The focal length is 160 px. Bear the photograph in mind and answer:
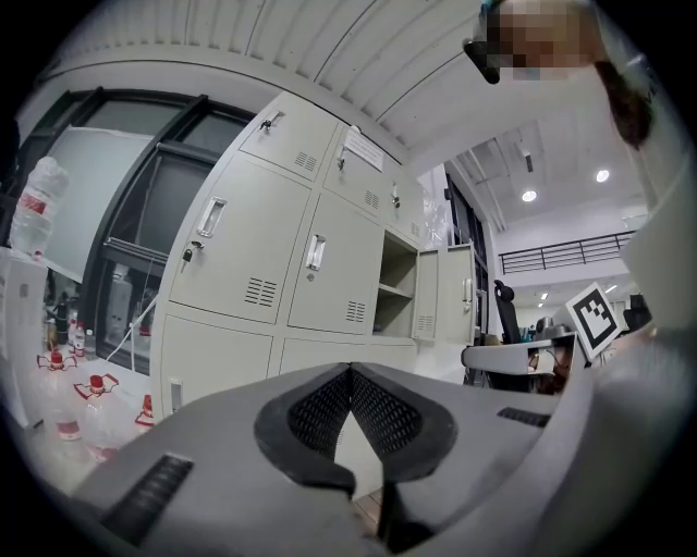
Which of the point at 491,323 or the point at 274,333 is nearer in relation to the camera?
the point at 274,333

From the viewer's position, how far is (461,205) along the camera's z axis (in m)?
3.76

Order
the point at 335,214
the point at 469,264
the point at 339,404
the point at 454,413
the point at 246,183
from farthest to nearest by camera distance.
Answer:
the point at 469,264, the point at 335,214, the point at 246,183, the point at 339,404, the point at 454,413

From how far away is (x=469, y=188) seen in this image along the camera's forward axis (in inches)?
142.45

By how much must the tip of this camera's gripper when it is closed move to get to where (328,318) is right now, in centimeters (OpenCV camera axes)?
(-6.8, 6.1, 36.0)

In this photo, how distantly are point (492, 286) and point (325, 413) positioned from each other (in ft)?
19.61

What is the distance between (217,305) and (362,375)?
383 mm

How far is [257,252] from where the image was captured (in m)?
0.38

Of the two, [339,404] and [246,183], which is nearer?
[339,404]

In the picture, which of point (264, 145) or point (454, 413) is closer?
point (454, 413)

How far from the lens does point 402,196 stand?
756 mm

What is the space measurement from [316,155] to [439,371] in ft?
3.56

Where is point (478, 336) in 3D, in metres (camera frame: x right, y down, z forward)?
(1.396, 0.622, 1.446)

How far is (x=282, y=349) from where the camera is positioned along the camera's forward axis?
0.39m

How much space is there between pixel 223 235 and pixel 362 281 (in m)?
0.43

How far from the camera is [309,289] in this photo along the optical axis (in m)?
0.45

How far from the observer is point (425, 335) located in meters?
0.65

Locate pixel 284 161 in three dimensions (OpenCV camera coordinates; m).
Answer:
(-0.204, -0.376, 0.438)

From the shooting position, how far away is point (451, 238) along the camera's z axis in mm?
2106

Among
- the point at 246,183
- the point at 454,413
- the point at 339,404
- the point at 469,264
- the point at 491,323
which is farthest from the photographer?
the point at 491,323

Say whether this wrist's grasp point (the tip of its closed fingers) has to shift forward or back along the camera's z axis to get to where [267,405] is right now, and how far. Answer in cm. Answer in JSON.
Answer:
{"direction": "back", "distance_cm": 5.9}

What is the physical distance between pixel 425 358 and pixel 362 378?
2.485ft

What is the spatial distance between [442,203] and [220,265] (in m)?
2.71

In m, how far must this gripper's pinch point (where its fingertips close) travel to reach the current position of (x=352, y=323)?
0.41

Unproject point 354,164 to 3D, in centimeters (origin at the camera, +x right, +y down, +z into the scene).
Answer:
(2.3, -47.7, 60.2)

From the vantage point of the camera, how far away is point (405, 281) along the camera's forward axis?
858 mm

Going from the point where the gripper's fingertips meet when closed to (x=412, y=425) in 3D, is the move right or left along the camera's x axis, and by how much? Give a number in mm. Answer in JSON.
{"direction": "right", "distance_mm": 17}
